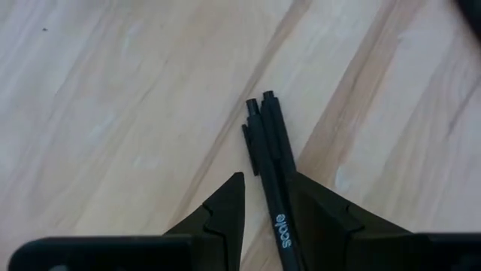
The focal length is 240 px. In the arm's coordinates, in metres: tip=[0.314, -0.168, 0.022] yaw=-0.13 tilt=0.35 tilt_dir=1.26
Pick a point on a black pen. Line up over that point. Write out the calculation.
Black pen: at (264, 131)
Where the gripper would land: (258, 173)
Error right in the picture: about 0.004 m
Error up in the picture: about 0.024 m
Picture right, in the arm's axes = (cos(yaw), sin(yaw)) = (cos(-0.13), sin(-0.13)) = (0.992, -0.130)
Picture up, in the arm's axes = (-sin(yaw), cos(yaw)) = (0.130, 0.992)
Move = error right * picture right + error up * picture up = 0.004 * (0.992, -0.130) + 0.024 * (0.130, 0.992) = (0.007, 0.023) m
Goal = tip + move = (0.314, -0.168) + (0.007, 0.023) = (0.321, -0.145) m
Distance to move = sqrt(0.007^2 + 0.023^2) = 0.024 m
Lined up before moving (within 0.02 m)? 0.024 >= 0.02, so no
